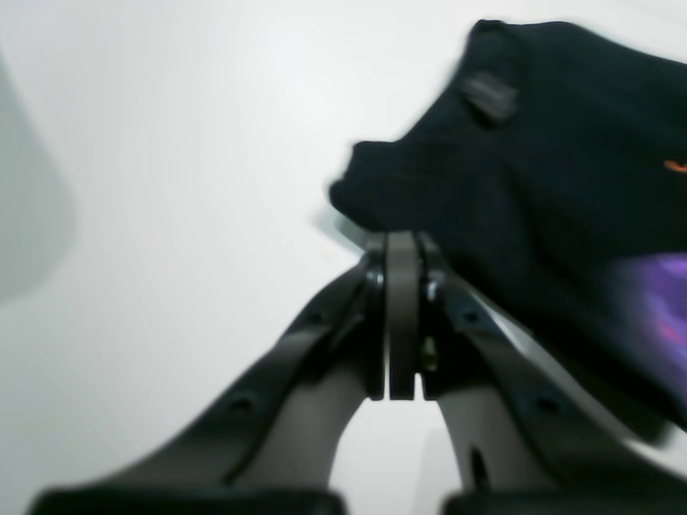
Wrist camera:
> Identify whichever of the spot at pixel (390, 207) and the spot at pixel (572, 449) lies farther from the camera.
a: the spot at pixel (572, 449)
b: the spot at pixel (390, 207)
b
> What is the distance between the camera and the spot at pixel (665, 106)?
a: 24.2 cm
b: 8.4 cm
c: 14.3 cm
a
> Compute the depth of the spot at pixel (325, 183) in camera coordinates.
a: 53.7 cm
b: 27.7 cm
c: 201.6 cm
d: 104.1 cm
b
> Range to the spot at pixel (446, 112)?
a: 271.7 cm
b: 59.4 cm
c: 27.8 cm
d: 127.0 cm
c
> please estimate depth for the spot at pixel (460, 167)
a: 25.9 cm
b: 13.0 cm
a
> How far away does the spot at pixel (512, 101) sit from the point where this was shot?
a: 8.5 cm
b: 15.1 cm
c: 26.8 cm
c
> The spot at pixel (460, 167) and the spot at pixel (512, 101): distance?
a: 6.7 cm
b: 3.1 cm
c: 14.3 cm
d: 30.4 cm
a
